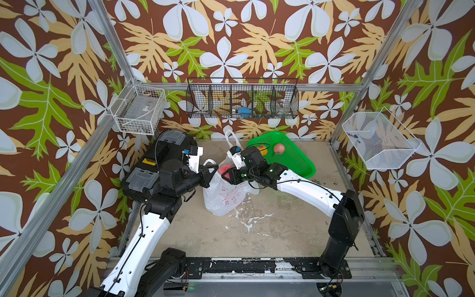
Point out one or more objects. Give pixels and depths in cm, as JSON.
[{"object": "black base rail", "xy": [308, 267], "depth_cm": 75.6}, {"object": "black wire basket", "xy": [220, 98], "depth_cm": 98.7}, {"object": "blue object in basket", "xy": [244, 112], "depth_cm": 96.2}, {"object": "black toolbox", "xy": [172, 144], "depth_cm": 96.9}]
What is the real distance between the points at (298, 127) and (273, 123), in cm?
17.0
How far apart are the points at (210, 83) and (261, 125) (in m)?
0.412
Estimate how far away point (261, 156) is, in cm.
62.6
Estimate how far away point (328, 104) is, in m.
1.056
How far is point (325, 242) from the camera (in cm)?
82.4
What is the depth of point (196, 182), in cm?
60.8
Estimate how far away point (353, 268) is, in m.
0.771
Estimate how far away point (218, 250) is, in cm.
81.0
